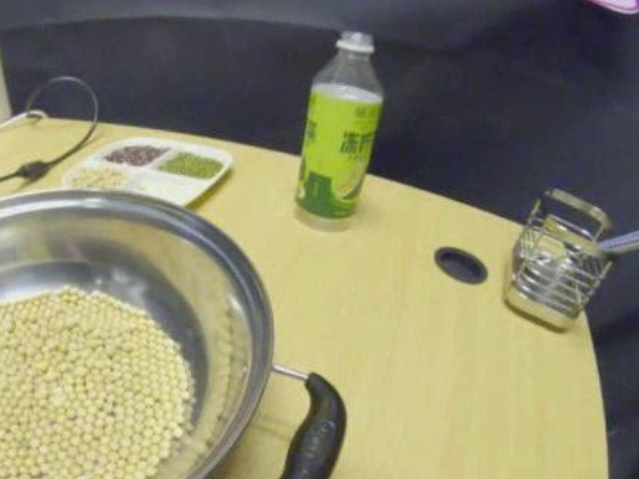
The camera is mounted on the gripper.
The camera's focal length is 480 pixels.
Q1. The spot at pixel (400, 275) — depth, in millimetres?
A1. 413 millimetres

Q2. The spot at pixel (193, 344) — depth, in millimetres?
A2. 248 millimetres

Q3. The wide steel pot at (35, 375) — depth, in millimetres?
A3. 218 millimetres

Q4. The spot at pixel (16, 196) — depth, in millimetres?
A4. 263 millimetres

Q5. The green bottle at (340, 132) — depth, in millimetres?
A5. 398 millimetres

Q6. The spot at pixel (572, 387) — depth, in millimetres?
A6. 331 millimetres

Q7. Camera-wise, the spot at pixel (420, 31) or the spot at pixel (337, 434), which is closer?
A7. the spot at pixel (337, 434)

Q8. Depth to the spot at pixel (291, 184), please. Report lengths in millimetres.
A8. 533 millimetres

